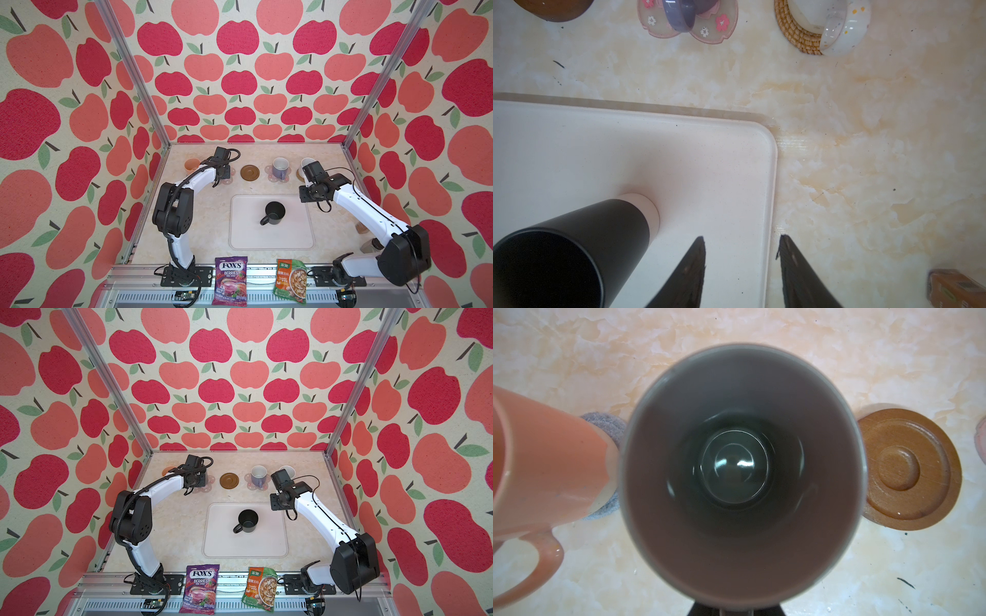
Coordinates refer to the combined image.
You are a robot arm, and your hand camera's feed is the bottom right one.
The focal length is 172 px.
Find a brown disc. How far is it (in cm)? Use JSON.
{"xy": [909, 470], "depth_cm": 16.8}
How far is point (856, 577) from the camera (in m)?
0.163
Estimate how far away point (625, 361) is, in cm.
20.0
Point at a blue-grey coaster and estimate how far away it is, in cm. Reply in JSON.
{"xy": [605, 422], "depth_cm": 18.4}
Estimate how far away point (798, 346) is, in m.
0.193
